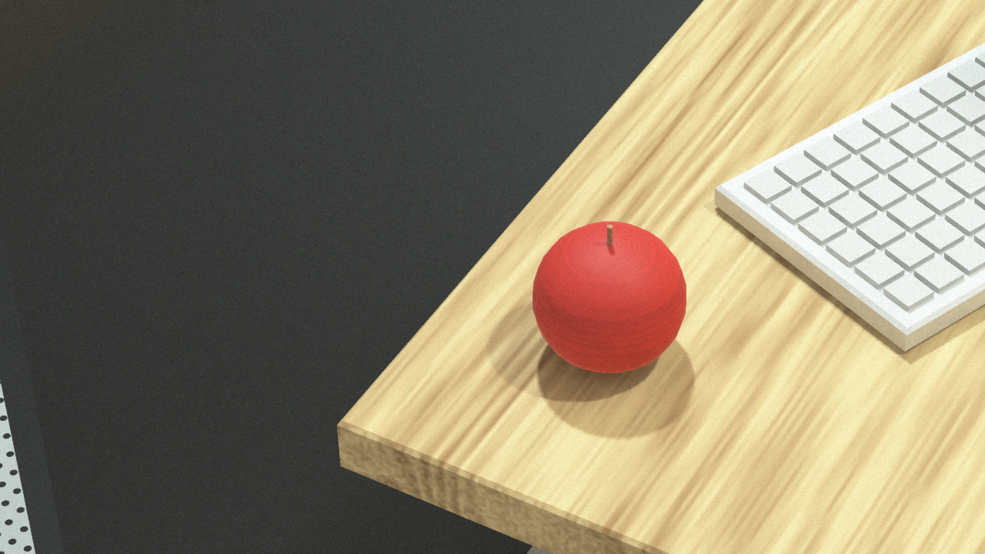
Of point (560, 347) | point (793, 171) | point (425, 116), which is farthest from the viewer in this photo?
point (425, 116)

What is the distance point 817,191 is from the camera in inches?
50.66

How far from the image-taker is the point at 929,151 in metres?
1.306

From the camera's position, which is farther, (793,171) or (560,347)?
(793,171)

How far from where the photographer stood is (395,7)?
1.499 meters

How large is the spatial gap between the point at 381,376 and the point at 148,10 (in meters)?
0.208

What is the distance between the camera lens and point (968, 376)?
47.91 inches

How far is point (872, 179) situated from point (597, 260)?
176 mm

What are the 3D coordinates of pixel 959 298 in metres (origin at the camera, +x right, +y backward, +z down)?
(0.210, -1.235, 0.010)

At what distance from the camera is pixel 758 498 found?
1.165 meters

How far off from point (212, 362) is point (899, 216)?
15.21 inches

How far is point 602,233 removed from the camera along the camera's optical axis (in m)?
1.200

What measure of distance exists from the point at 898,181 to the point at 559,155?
50.4 centimetres

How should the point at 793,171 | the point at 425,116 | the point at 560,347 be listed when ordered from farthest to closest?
the point at 425,116 > the point at 793,171 > the point at 560,347

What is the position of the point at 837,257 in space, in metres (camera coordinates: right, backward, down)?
(0.158, -1.256, -0.009)

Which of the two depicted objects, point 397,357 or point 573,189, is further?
point 573,189

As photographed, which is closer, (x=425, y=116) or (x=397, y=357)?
(x=397, y=357)

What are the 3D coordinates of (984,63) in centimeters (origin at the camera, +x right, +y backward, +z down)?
(24.3, -135.6, -10.5)

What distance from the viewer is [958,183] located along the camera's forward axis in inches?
50.73

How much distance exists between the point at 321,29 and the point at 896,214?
1.098ft

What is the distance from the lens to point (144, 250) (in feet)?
4.421

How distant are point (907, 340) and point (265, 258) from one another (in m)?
0.390

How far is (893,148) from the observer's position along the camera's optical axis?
1309 millimetres
